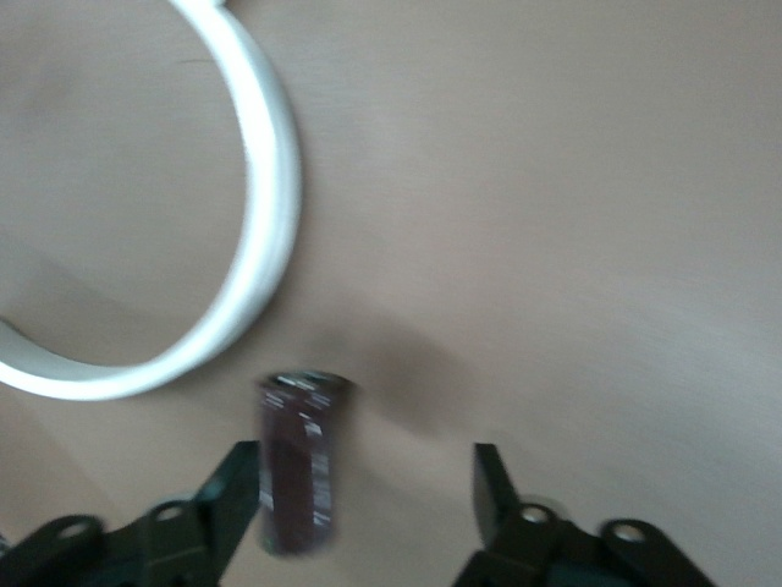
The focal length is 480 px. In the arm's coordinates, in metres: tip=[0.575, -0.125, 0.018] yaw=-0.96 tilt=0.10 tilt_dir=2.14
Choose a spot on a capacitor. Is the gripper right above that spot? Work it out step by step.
Capacitor: pixel (297, 471)
Where the gripper would land: (374, 452)
Error right in the image ~ -0.024 m
Error up in the image ~ 0.001 m
Image right, in the arm's axes = (cos(yaw), sin(yaw)) = (cos(-0.96), sin(-0.96)) = (0.574, -0.819)
Image up, in the arm's axes = (-sin(yaw), cos(yaw)) = (0.819, 0.574)
Move = error right * image right + error up * image up = -0.024 * (0.574, -0.819) + 0.001 * (0.819, 0.574) = (-0.013, 0.020) m
Goal = tip + move = (0.575, -0.125) + (-0.013, 0.020) = (0.562, -0.105) m
Distance to move = sqrt((-0.013)**2 + 0.020**2) = 0.024 m
Lined up (within 0.02 m)? 0.024 >= 0.02, so no
